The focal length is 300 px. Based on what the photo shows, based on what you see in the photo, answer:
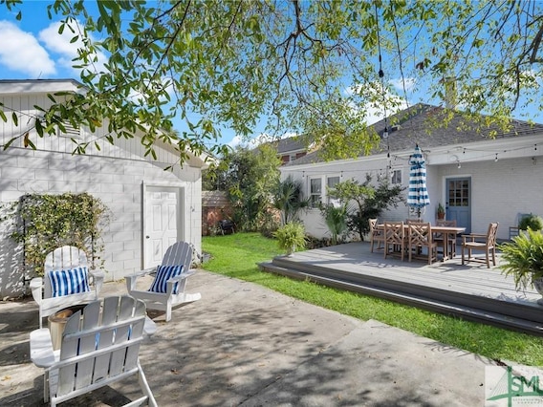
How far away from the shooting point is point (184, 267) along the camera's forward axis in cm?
573

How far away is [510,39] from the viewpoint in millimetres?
4738

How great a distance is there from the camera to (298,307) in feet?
17.7

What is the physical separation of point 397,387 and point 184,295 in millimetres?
3817

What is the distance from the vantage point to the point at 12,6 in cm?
271

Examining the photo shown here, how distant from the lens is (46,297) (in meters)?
4.90

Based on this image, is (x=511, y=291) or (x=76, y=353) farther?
(x=511, y=291)

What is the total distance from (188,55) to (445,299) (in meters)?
5.69

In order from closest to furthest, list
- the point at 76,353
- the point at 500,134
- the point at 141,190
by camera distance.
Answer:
the point at 76,353 → the point at 141,190 → the point at 500,134

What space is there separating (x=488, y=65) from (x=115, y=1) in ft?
20.3

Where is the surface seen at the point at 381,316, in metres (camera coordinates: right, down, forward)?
(1.81, 1.85, 4.81)

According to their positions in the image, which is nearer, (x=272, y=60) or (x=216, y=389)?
(x=216, y=389)

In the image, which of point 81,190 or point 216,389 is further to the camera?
point 81,190

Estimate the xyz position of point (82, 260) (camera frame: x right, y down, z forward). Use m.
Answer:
(-3.55, 1.07, 5.66)

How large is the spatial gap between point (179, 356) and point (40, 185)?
16.4 ft

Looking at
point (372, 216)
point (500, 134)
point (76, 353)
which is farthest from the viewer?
point (372, 216)

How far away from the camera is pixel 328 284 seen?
6.61 meters

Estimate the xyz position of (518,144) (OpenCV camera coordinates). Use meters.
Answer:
(7.43, -1.77, 8.77)

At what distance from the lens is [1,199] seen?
585cm

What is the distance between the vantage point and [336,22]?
13.9ft

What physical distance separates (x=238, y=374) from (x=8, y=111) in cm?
650

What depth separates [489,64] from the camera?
5322 mm

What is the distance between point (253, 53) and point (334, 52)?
1.44 meters
